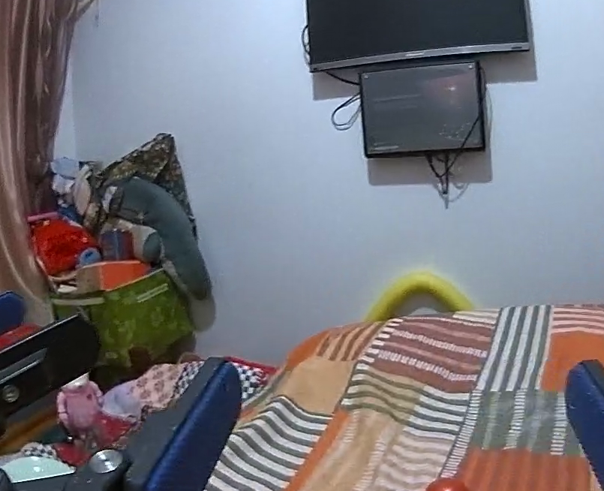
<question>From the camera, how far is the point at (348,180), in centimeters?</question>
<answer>About 158.4 centimeters.</answer>
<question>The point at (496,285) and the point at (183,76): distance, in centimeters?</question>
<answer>About 145.3 centimeters.</answer>
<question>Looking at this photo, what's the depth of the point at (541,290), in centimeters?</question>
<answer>About 137.9 centimeters.</answer>
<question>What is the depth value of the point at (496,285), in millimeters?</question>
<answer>About 1441 millimeters.</answer>
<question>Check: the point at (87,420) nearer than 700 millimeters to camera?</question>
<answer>No.</answer>
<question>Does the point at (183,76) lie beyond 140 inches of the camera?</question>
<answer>No.</answer>
